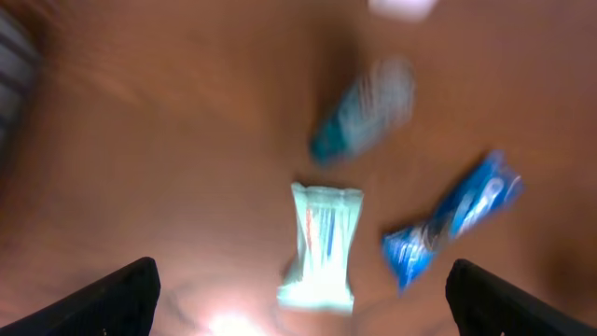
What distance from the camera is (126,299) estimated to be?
0.08 m

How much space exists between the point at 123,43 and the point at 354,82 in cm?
27.5

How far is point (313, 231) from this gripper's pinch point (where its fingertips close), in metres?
0.23

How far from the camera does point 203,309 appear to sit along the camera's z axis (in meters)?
0.33

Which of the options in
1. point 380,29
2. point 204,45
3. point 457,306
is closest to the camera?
point 457,306

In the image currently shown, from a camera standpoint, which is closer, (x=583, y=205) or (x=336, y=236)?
(x=336, y=236)

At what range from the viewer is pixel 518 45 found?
413mm

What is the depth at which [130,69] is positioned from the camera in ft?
1.12

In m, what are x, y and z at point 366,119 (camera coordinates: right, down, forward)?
(0.050, -0.037, 0.234)

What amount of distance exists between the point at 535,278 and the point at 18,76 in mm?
640

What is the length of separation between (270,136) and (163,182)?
0.13 m

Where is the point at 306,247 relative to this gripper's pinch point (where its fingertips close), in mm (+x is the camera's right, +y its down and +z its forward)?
(6, 50, 225)

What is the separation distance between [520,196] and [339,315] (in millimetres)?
280

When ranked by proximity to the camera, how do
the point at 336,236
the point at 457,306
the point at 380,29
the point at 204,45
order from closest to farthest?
the point at 457,306 < the point at 336,236 < the point at 204,45 < the point at 380,29

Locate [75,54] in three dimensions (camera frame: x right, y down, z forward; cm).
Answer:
(-25.3, -12.7, 33.5)

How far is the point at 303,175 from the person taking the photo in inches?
14.02

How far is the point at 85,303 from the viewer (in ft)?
0.22

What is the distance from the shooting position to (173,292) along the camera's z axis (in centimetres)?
32.5

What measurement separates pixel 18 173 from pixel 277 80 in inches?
11.61

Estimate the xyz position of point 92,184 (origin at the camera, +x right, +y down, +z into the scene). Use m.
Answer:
(-0.225, 0.017, 0.324)

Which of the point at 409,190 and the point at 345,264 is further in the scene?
the point at 409,190

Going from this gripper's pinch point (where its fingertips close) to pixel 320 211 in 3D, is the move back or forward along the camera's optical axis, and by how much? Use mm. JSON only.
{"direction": "forward", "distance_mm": 227}

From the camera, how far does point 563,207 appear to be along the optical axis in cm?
39.7

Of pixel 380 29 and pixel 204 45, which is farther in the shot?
pixel 380 29

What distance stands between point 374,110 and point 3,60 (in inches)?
13.93

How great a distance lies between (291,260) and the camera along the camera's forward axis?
13.57 inches

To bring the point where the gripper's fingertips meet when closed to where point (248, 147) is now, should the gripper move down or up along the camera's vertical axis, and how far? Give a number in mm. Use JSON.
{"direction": "up", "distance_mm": 57}
